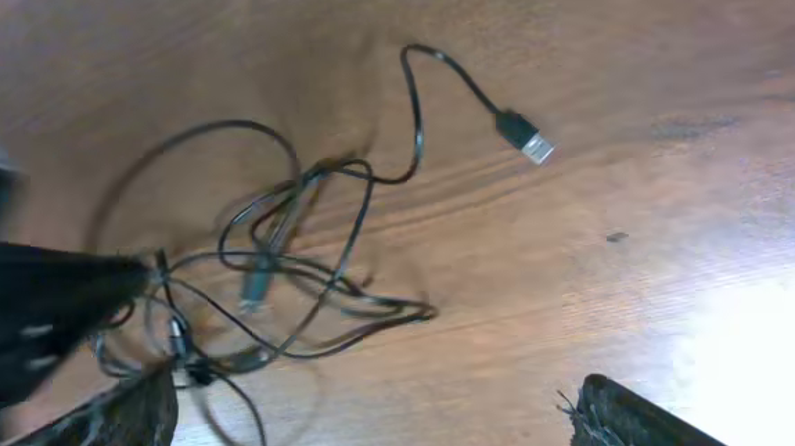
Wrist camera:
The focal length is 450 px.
The remaining forward travel before the fingers are even with the small plug located at (x=518, y=132) is 195 mm.
The lateral and vertical move bringing the gripper in line with the small plug located at (x=518, y=132) is 80 mm to the right and 13 mm up.
